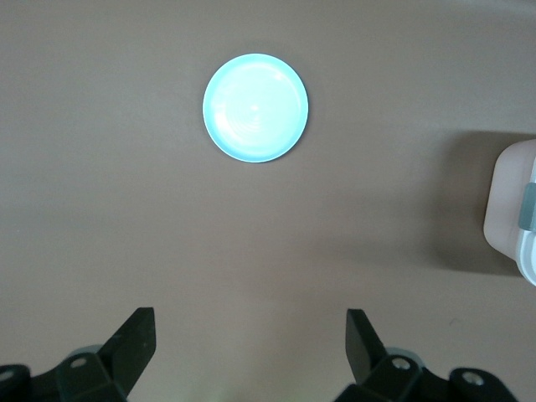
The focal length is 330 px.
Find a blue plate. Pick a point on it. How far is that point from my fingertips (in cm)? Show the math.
Where the fingertips would meet: at (250, 327), depth ≈ 16.4 cm
Blue plate: at (255, 106), depth ≈ 57.6 cm
Forward = object depth - fingertip depth = 57.6 - 16.4 = 41.2 cm
Right of the fingertips ≈ -1.6 cm
Down from the fingertips ≈ -23.6 cm
Distance = sqrt(forward^2 + right^2 + down^2) = sqrt(41.2^2 + (-1.6)^2 + (-23.6)^2) = 47.5 cm
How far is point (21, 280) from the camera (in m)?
0.668
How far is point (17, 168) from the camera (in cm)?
63.0
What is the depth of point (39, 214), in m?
0.642
